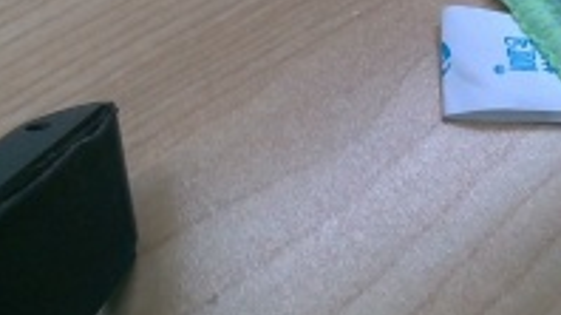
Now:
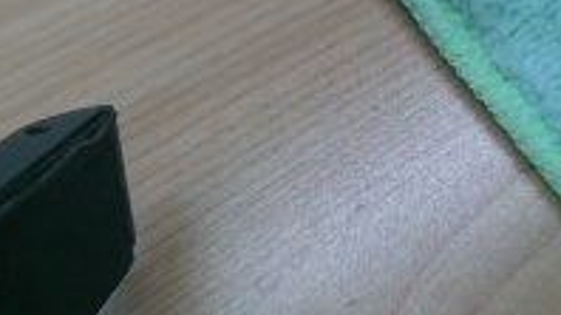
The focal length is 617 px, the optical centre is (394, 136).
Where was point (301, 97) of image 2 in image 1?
out of view
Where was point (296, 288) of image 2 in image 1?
[295, 81]
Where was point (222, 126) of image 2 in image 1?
out of view
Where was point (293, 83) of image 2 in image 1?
out of view
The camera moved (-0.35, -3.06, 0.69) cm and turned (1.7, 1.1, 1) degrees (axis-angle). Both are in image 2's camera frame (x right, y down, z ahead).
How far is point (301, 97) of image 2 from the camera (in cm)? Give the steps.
Same point in image 1: out of view, so can't triangulate
Depth: about 11.4 cm
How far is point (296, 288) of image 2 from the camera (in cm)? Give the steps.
Same point in image 1: (295, 81)
Lens distortion: small
Corrected for the turn = (295, 81) rotated by (-1.7, -1.1, -1) degrees = (282, 101)
Shift in y = 101 - 288 = -187 px
Pixels from centre = 101 - 136 = -35 px
Depth = (focal length * move down - pixels from centre * move ahead) / shift = (617 * (-3.06) - (-35) * 0.69) / (-187) = (-1888.02 - (-24.15)) / (-187) = -1863.87 / (-187) = 10.0 cm
